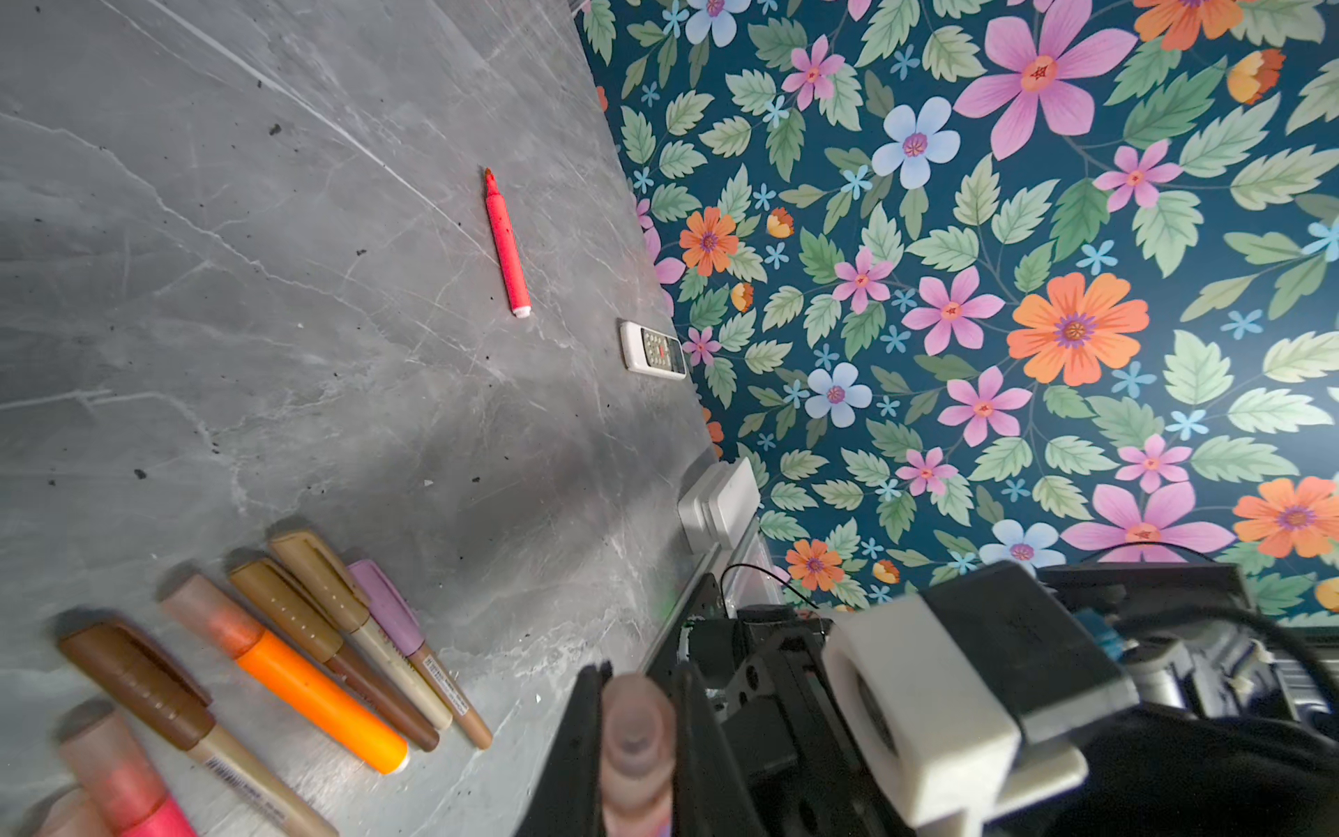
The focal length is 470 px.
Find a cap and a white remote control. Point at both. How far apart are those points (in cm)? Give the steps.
Cap: at (392, 614), depth ≈ 25.5 cm
White remote control: at (653, 353), depth ≈ 57.4 cm
Offset across the image ≈ 22.9 cm
Depth offset = 57.4 - 25.5 = 31.9 cm
Total distance = √(offset across the image² + depth offset²) = √(22.9² + 31.9²) = 39.3 cm
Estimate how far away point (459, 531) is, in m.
0.313
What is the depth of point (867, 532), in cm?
72.8
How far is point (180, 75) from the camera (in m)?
0.238
